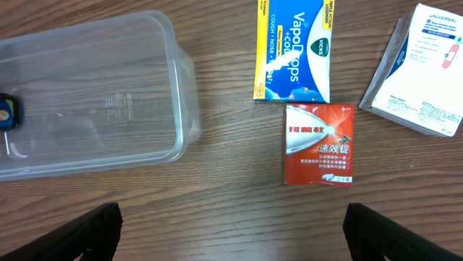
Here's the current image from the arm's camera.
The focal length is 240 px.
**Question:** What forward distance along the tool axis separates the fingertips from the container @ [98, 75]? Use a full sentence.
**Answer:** The approach-axis offset between the TCP and the container @ [98, 75] is 24.8 centimetres.

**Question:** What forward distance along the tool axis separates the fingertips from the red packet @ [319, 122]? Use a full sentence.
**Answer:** The approach-axis offset between the TCP and the red packet @ [319, 122] is 15.6 centimetres.

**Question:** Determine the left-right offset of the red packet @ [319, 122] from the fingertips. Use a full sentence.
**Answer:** Lining my fingers up with the red packet @ [319, 122] takes a sideways move of 9.4 centimetres to the right.

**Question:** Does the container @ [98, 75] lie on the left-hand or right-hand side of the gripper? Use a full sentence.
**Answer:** The side of the gripper that the container @ [98, 75] is on is the left.

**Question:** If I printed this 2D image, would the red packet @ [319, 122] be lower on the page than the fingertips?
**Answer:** No.

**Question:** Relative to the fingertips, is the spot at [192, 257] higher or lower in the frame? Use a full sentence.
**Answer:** The spot at [192, 257] is lower in the frame.

